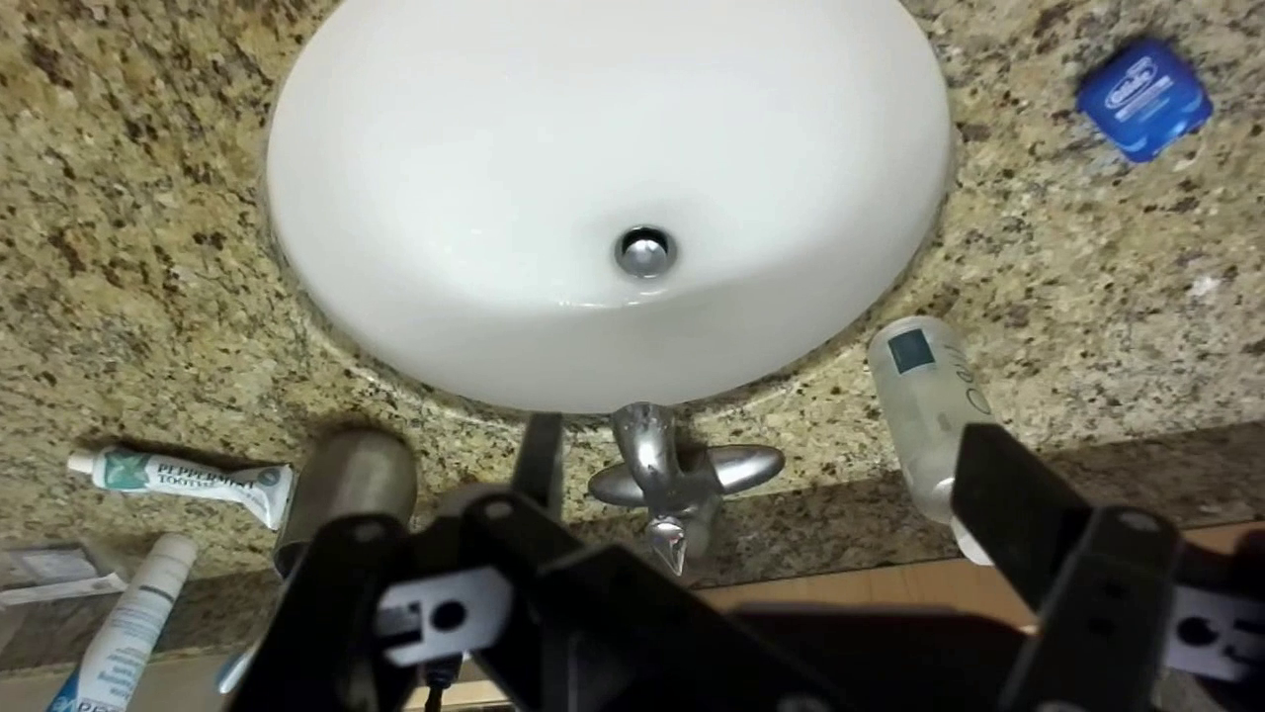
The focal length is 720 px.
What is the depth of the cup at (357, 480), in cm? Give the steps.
Real size ~ 10.2 cm
Opposite edges: (287, 513), (414, 455)
Size in the image = sqrt((414 - 287)**2 + (513 - 455)**2) = 140 px
Distance = focal length * real size / size in the image = 720 * 10.2 / 140 = 52.5 cm
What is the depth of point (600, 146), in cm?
40.8
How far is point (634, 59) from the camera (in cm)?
37.2
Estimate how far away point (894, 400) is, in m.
0.460
